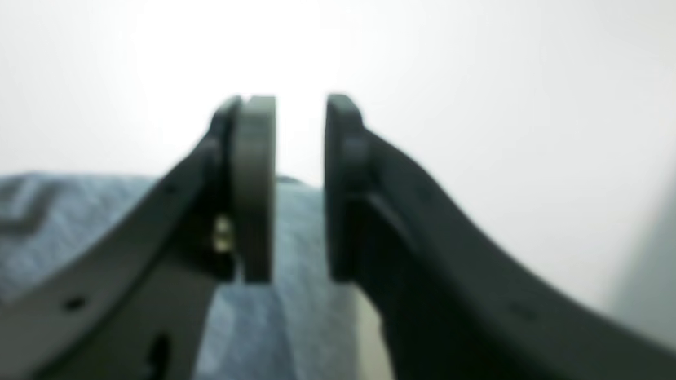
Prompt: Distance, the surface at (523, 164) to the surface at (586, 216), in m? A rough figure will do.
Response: 0.04 metres.

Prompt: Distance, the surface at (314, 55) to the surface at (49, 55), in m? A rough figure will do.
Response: 0.19 metres.

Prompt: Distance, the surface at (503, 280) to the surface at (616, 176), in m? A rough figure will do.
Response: 0.19 metres.

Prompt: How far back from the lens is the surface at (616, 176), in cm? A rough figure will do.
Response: 22 centimetres.

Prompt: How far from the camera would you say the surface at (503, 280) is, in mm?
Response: 64 millimetres.

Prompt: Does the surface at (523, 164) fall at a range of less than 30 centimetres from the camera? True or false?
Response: True.

